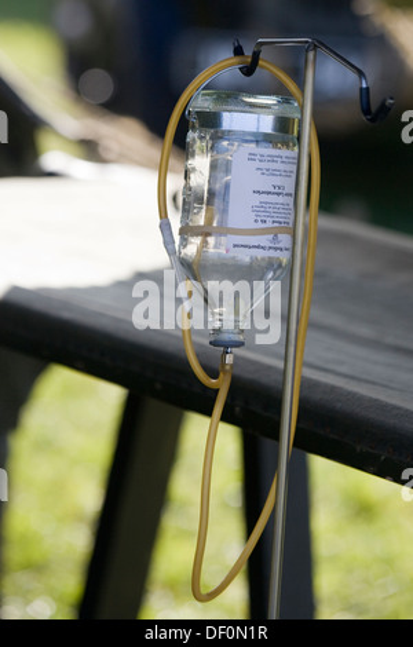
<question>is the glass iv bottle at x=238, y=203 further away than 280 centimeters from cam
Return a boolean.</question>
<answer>False</answer>
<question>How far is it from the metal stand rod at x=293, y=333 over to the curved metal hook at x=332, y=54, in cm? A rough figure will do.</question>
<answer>23 centimeters</answer>
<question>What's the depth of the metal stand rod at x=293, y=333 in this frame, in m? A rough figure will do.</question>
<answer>1.28 meters</answer>
